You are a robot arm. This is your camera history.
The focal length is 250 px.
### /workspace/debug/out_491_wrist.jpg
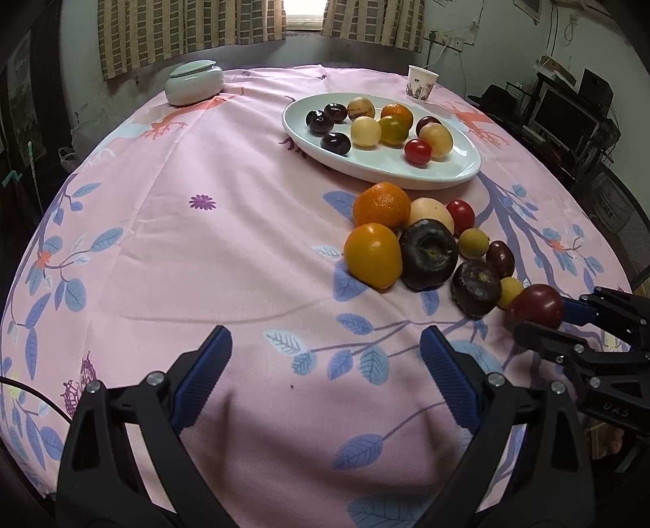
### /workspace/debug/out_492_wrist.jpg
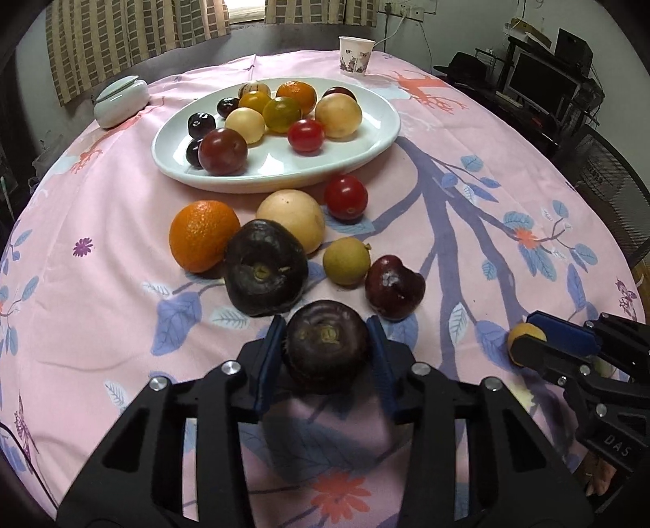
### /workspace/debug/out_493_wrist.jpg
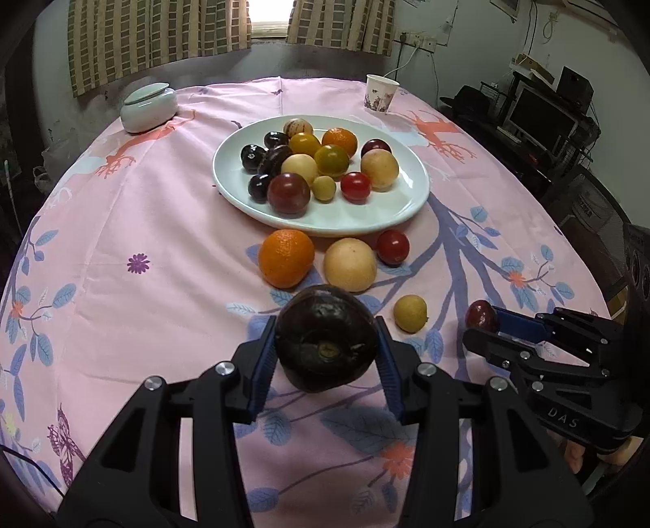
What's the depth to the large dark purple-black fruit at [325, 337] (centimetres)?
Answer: That's 9.6 centimeters.
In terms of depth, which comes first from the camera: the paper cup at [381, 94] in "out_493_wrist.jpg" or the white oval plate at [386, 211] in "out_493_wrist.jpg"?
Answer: The white oval plate.
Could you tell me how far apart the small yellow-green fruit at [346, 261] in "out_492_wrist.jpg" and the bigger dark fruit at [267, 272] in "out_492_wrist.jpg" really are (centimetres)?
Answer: 4.0 centimeters
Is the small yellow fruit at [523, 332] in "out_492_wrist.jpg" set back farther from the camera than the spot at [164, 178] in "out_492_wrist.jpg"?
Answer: No.
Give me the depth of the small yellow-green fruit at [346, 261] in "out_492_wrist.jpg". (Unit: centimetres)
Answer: Looks like 12.7 centimeters.
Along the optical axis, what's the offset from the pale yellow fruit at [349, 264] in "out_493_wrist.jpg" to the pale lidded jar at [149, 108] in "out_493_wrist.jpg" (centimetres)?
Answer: Approximately 15.6 centimeters.
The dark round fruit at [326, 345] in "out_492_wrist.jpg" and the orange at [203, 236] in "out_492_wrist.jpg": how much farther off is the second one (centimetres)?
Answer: By about 2.1 centimeters.
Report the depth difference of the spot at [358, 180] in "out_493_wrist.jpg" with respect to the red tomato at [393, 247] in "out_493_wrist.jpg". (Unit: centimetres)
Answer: 3.8 centimeters behind.
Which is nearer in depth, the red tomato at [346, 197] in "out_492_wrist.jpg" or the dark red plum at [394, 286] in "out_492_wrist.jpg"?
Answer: The closer one is the dark red plum.
